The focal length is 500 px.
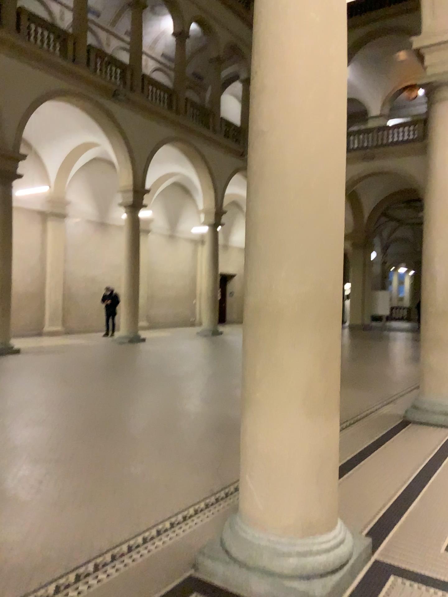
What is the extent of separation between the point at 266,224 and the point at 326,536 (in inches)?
63.4

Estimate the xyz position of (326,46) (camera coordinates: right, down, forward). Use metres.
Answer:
(0.52, -1.24, 2.50)

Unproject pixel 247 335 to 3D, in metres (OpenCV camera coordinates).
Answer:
(0.13, 0.23, 2.60)

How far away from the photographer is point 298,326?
97.7 inches

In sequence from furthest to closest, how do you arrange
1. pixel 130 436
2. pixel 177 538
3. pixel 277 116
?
pixel 130 436 > pixel 177 538 > pixel 277 116

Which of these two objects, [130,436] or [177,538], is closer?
[177,538]

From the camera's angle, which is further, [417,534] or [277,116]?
[417,534]

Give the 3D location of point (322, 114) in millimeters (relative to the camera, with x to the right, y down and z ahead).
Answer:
(499, -896, 2508)

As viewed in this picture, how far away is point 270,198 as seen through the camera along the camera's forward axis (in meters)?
2.53

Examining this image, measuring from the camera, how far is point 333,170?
2.54m

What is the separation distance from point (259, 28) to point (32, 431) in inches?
159

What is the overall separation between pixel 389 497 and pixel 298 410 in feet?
5.53

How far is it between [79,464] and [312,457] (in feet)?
7.64

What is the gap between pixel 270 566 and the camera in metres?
2.43

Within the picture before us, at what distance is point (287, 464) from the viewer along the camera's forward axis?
2.49m

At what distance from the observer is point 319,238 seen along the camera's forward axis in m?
2.51

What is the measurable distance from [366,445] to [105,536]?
9.27 ft

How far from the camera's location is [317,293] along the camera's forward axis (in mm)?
2508

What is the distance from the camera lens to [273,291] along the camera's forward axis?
2502mm

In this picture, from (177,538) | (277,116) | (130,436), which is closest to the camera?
(277,116)

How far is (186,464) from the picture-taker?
416 centimetres

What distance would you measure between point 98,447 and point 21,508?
123cm
